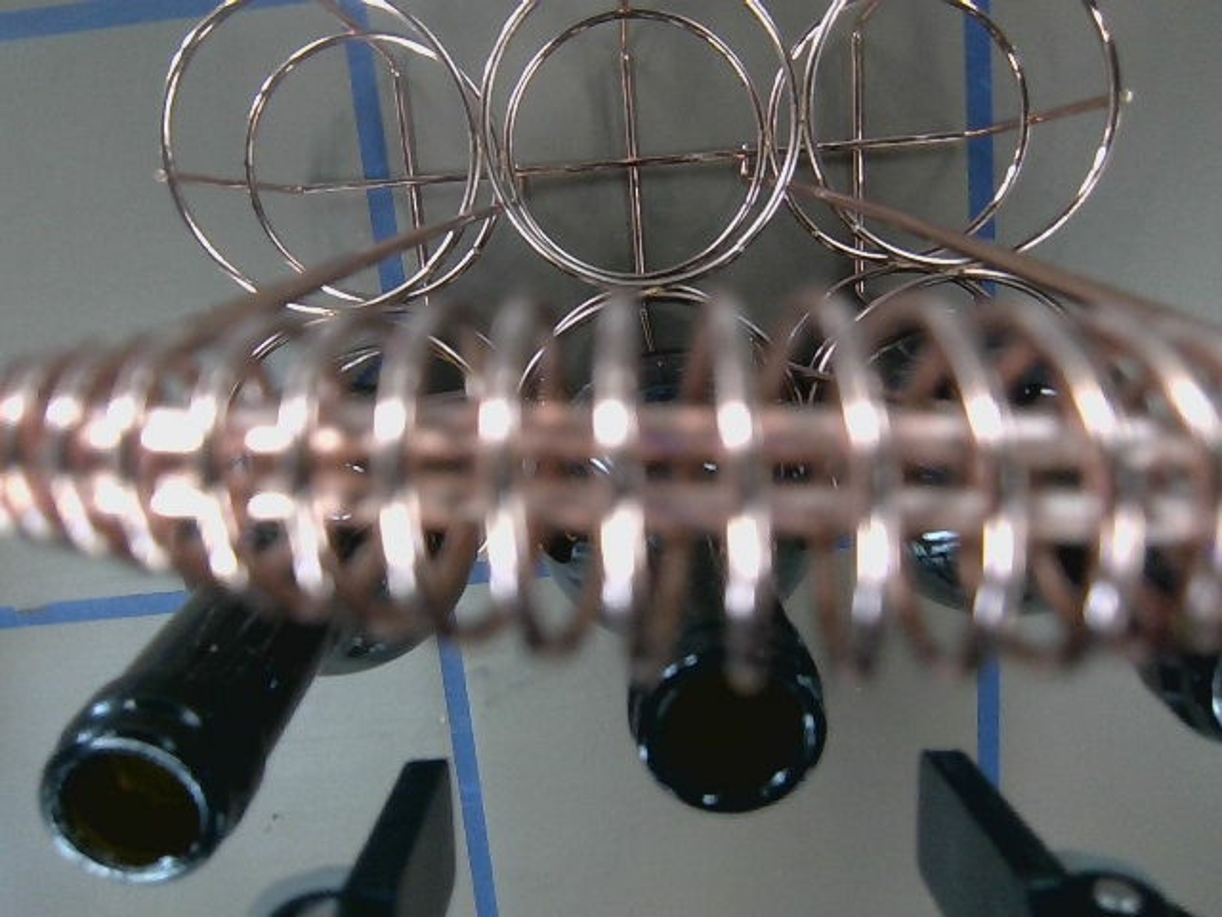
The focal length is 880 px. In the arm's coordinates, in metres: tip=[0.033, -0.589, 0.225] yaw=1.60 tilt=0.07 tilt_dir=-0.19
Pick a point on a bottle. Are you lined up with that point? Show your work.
Bottle: pixel (155, 772)
Spot straight below the gripper: (652, 513)
Offset right in the picture ≈ -0.076 m
Offset up in the picture ≈ 0.022 m (measured parallel to the ground, though from here the point appears below the landing spot)
Picture right, in the arm's axes = (cos(yaw), sin(yaw)) = (cos(1.60), sin(1.60)) = (-0.029, 1.000)
Picture up, in the arm's axes = (-sin(yaw), cos(yaw)) = (-1.000, -0.029)
Move = offset right × picture right + offset up × picture up = -0.076 × (-0.029, 1.000) + 0.022 × (-1.000, -0.029) = (-0.020, -0.077) m
Target = tip + move = (0.033, -0.589) + (-0.020, -0.077) = (0.013, -0.666) m
Distance to move = √((-0.020)² + (-0.077)²) = 0.080 m
Lined up (within 0.02 m)? 0.080 ≥ 0.02, so no
